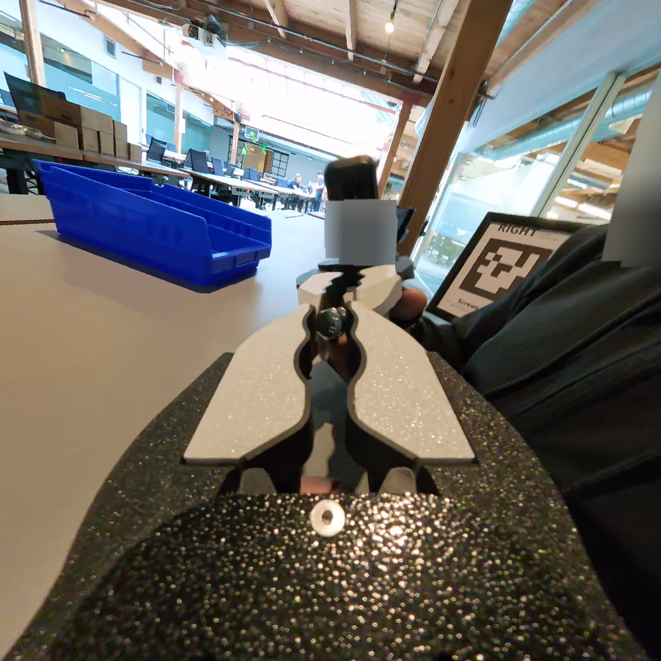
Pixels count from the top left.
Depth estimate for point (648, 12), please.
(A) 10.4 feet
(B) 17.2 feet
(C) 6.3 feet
C
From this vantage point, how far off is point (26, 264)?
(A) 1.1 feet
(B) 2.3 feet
A
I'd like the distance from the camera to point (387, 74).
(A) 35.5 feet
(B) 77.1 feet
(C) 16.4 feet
C
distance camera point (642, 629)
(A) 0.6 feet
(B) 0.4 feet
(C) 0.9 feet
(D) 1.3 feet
B
